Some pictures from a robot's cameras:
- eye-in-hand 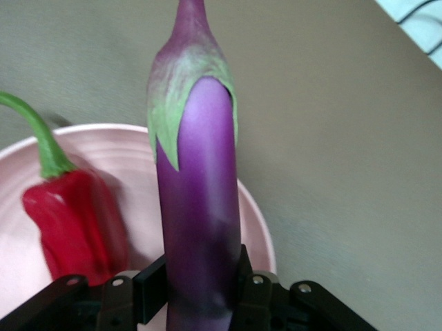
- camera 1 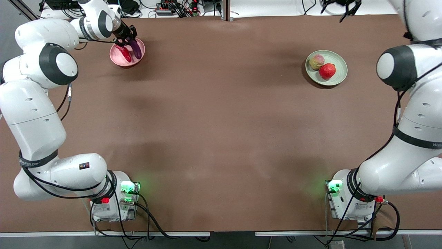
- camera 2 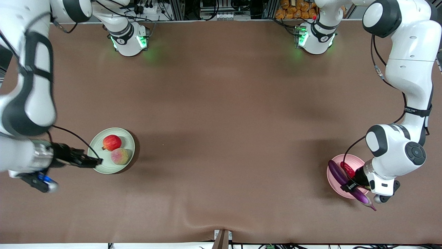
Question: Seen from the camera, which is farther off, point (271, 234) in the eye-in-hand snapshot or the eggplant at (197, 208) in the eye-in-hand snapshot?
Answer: Point (271, 234) in the eye-in-hand snapshot

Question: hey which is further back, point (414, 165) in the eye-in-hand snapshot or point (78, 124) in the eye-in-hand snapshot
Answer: Point (414, 165) in the eye-in-hand snapshot

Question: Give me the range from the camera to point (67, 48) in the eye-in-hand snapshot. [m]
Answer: 0.166 m

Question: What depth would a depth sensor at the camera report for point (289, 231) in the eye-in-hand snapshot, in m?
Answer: 0.206 m

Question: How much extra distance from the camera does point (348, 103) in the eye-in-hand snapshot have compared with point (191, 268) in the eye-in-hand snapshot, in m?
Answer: 0.099 m

